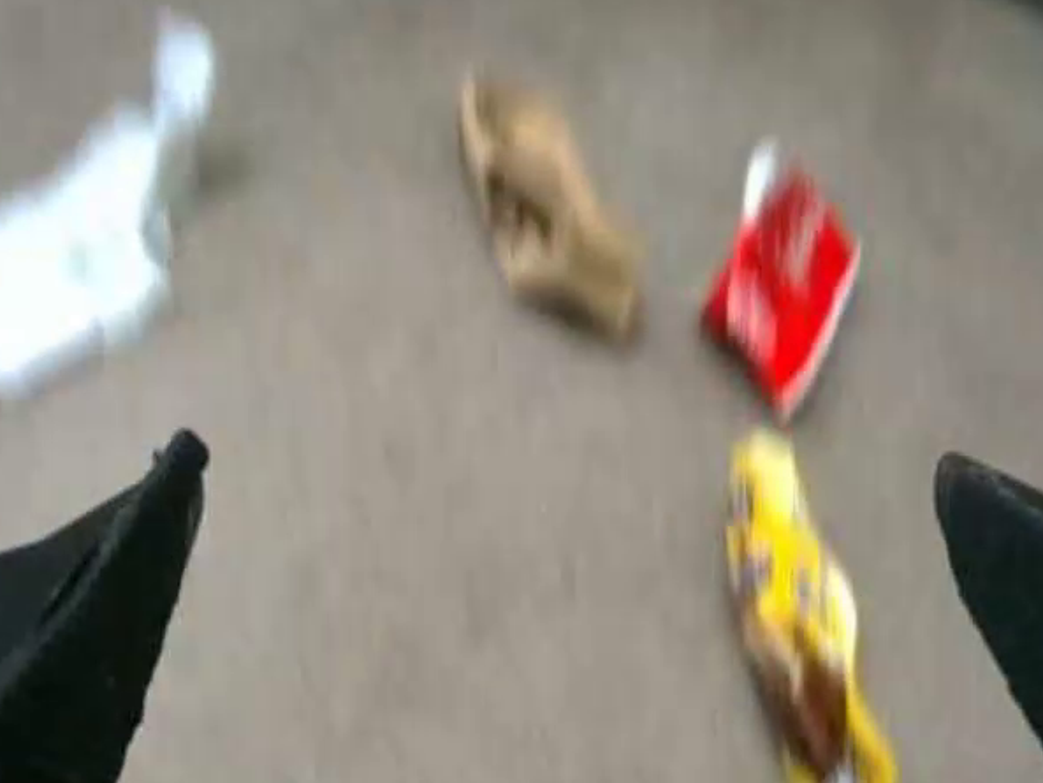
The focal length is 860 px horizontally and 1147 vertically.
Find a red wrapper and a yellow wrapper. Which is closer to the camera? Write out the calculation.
Red wrapper: at (781, 292), depth: about 53.8 cm
Yellow wrapper: at (774, 553), depth: about 42.3 cm
Depths: 42.3 < 53.8
Closer: yellow wrapper
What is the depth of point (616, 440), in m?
0.47
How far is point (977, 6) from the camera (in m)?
0.97
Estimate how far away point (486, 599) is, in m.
0.40
